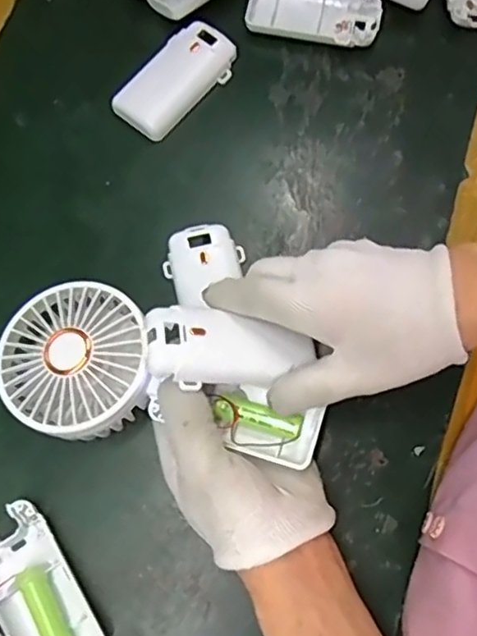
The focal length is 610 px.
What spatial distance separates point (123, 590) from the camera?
34.4 cm

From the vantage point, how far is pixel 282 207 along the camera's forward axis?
0.420 m

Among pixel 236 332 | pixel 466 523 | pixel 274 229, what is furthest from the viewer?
pixel 274 229

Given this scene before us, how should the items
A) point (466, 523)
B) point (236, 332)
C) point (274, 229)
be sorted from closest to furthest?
point (466, 523)
point (236, 332)
point (274, 229)

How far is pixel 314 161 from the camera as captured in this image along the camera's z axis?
1.402 ft

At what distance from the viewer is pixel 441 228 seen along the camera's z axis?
16.13 inches

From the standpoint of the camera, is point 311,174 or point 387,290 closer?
point 387,290

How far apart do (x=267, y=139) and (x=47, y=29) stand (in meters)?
0.184

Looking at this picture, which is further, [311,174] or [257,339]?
[311,174]

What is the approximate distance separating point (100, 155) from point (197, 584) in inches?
11.34

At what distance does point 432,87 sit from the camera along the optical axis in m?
0.443

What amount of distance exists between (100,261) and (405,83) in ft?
0.824

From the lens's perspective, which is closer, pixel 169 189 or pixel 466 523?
pixel 466 523

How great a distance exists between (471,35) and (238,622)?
1.422 feet

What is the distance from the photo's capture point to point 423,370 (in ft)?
0.975

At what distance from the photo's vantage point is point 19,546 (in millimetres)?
352

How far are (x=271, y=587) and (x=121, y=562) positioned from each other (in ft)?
0.336

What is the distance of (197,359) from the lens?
31.7 cm

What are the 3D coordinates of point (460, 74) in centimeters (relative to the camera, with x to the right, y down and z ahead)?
(16.2, -17.7, 44.7)

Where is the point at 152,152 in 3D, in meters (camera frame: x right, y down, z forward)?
(-0.060, -0.115, 0.434)

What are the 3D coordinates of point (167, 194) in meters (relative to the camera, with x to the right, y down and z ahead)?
(-0.048, -0.083, 0.422)

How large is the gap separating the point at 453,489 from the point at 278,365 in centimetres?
11.6

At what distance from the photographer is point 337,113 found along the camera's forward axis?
0.437 metres
